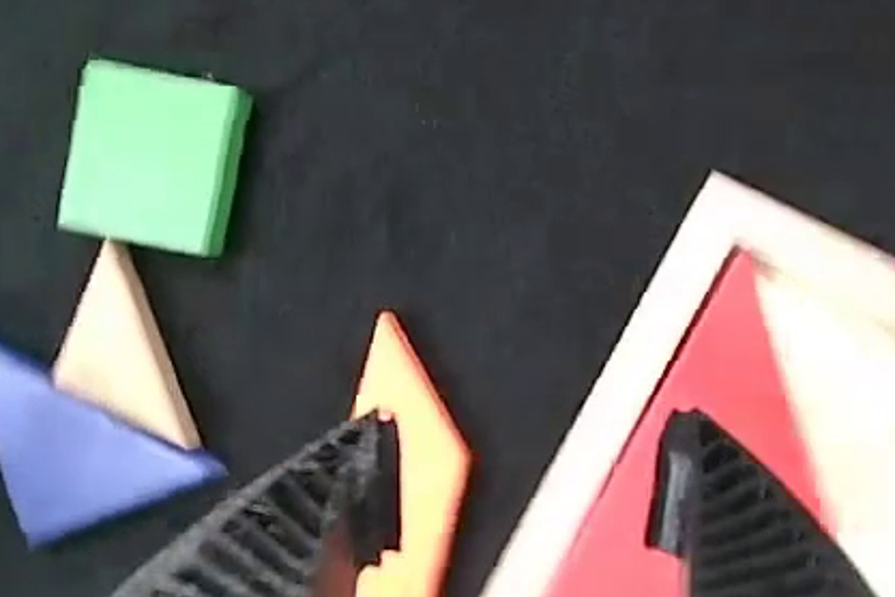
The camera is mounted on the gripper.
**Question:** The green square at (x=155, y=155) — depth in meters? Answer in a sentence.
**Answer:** The estimated depth of the green square at (x=155, y=155) from the camera is 0.205 meters.

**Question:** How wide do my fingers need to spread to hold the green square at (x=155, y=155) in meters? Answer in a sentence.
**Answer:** The green square at (x=155, y=155) is approximately 0.037 meters in width.

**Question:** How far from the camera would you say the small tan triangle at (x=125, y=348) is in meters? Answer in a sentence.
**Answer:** The estimated depth of the small tan triangle at (x=125, y=348) from the camera is 0.214 meters.

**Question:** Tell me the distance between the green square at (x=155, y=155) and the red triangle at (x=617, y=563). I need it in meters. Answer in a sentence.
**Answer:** In the real scene, the green square at (x=155, y=155) and the red triangle at (x=617, y=563) are separated by 0.127 meters, point to point.

